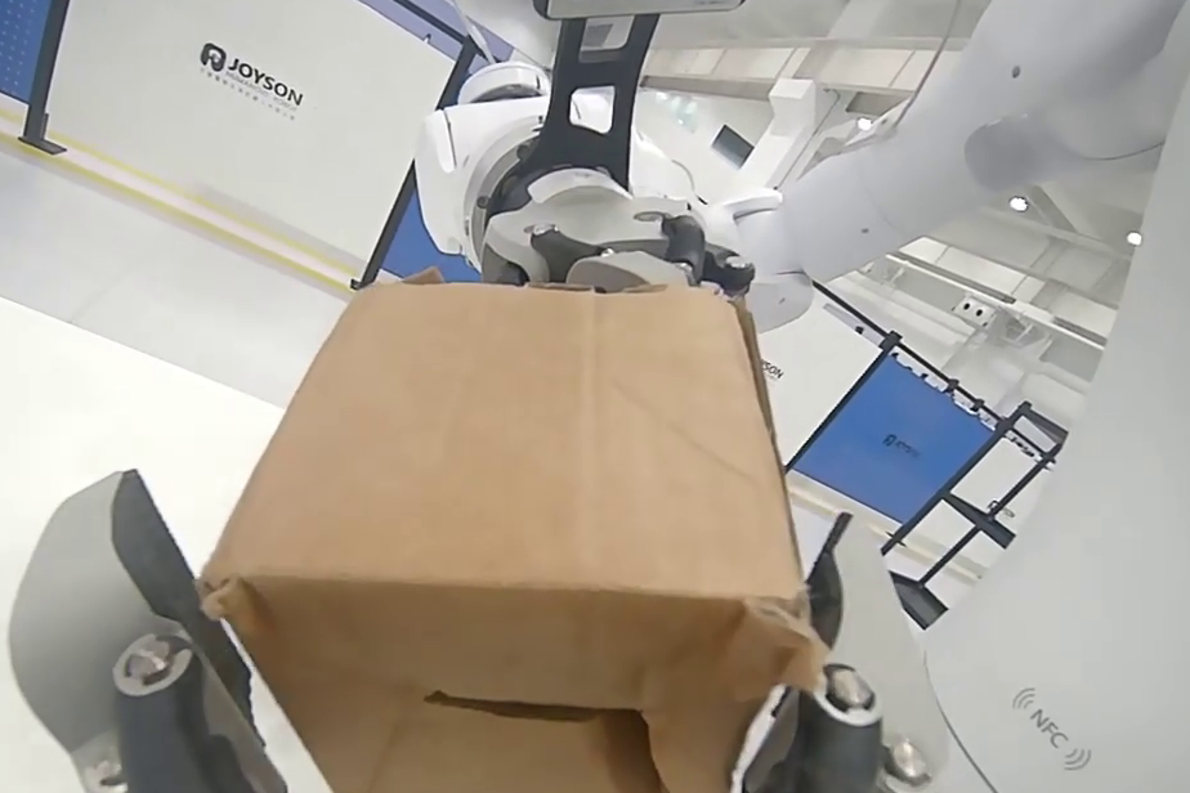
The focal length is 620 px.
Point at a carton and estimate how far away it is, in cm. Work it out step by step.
Pixel: (508, 464)
Edge pixels: (206, 564), (801, 570)
Size in the image = sqrt((801 - 206)**2 + (570 - 564)**2) = 595 px
Actual size ~ 7.3 cm
Depth = focal length * actual size / size in the image = 620 * 7.3 / 595 = 7.6 cm
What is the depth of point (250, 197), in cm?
267.4
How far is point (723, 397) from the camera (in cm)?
9.3
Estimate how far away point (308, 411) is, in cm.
9.2
